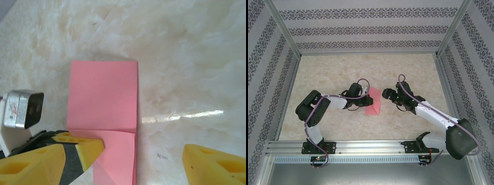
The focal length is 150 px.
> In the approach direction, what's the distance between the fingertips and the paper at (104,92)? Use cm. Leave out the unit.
12.7
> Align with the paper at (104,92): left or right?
left
